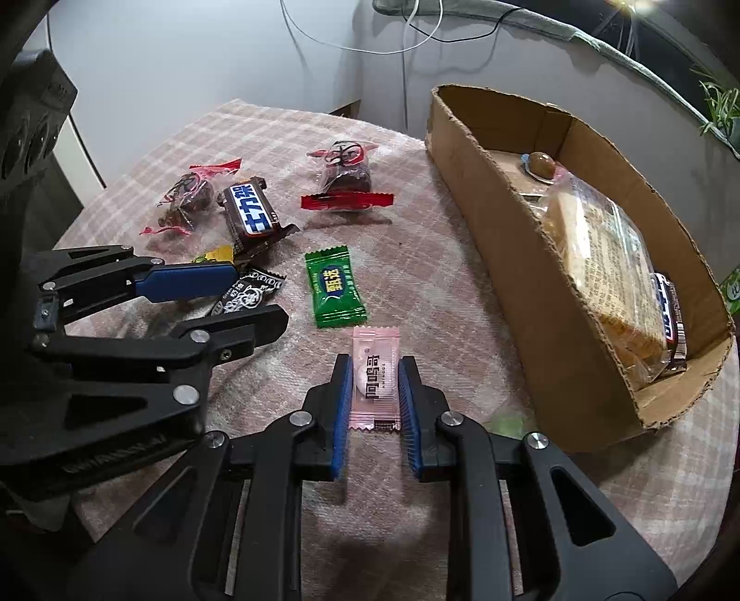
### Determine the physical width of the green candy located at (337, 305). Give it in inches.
0.8 inches

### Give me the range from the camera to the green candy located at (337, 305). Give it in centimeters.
13.6 centimeters

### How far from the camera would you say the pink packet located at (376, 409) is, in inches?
4.5 inches

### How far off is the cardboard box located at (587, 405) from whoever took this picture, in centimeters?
7.2 centimeters

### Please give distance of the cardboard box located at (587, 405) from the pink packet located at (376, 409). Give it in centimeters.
8.4 centimeters

